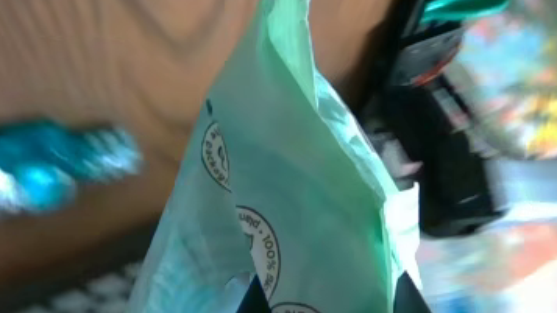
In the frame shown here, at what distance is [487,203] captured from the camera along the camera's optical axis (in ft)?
1.351

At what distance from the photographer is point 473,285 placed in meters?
0.967

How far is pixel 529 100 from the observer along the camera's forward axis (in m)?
1.196

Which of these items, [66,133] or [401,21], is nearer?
[66,133]

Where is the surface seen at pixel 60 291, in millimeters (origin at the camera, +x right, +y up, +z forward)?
(-215, -133, 533)

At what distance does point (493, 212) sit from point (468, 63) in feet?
2.997

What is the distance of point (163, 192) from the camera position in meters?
0.514

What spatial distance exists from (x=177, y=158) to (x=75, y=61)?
0.578 ft

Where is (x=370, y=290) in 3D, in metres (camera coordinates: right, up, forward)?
(0.014, -0.020, 0.076)

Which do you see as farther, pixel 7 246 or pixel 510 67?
pixel 510 67

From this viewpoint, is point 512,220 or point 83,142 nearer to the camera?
point 83,142

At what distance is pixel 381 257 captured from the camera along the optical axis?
7.6cm

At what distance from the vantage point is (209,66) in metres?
0.355

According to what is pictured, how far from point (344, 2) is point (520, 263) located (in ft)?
2.747

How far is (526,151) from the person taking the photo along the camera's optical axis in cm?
114.2

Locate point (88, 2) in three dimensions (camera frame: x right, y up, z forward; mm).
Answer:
(-96, 79, 259)

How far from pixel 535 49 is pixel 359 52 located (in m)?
1.034

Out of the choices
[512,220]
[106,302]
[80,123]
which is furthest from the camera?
[106,302]

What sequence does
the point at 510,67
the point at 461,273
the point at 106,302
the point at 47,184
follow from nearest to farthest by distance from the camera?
the point at 47,184 < the point at 106,302 < the point at 461,273 < the point at 510,67

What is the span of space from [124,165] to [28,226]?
0.508ft

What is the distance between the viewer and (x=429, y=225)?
1.438 ft

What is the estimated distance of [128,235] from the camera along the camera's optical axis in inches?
21.84

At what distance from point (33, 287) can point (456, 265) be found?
744 mm
